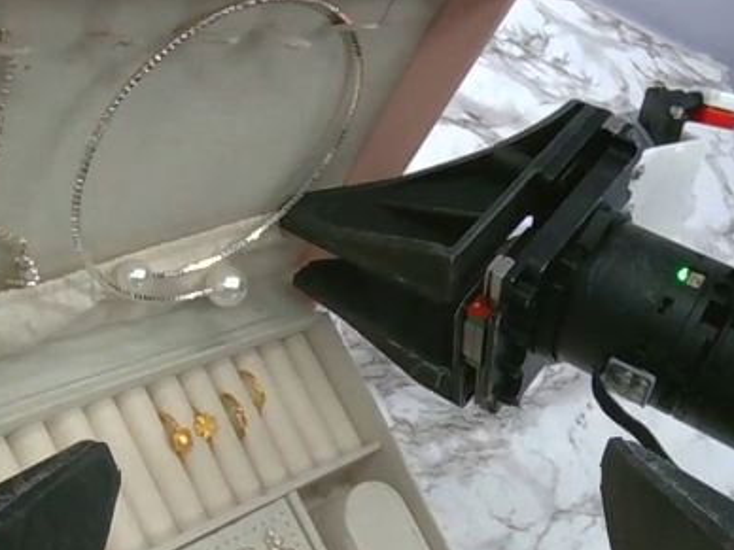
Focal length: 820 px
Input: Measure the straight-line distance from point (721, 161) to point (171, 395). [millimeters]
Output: 700 mm
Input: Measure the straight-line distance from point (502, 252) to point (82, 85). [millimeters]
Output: 140 mm
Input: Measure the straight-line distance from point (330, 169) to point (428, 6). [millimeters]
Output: 75 mm
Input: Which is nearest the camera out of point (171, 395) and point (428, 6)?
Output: Point (428, 6)
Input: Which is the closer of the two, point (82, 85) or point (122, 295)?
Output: Point (82, 85)
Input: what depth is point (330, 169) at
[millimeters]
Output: 317 mm
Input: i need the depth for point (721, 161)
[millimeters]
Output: 840 mm
